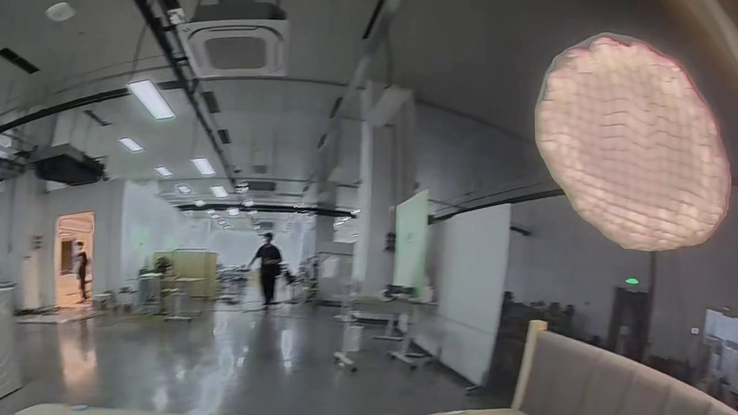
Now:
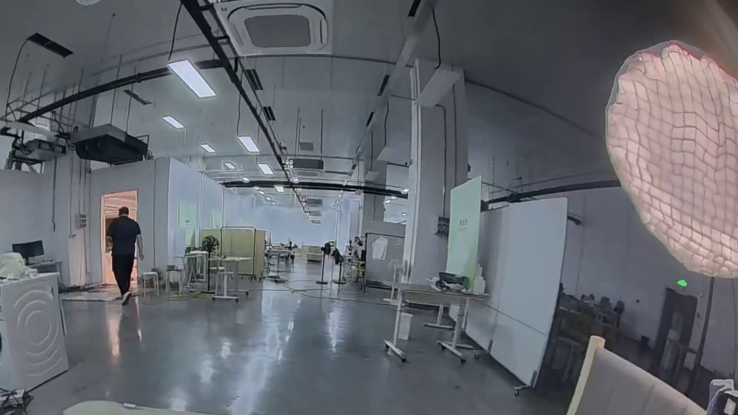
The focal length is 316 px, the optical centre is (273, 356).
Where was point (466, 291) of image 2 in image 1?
[414, 300]
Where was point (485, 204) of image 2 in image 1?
[432, 218]
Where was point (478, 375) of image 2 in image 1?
[428, 380]
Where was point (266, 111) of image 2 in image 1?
[221, 133]
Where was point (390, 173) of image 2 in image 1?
[341, 194]
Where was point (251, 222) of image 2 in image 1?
[203, 245]
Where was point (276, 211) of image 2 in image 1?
[229, 234]
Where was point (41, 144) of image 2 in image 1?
[1, 162]
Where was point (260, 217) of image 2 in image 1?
[213, 241]
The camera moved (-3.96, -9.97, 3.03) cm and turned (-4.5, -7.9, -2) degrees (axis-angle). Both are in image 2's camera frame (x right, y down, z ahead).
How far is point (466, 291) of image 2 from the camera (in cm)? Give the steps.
In image 1: (414, 300)
Lens distortion: too large to triangulate
Estimated depth: about 302.8 cm
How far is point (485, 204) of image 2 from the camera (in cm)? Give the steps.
In image 1: (432, 218)
Lens distortion: too large to triangulate
Estimated depth: about 330.3 cm
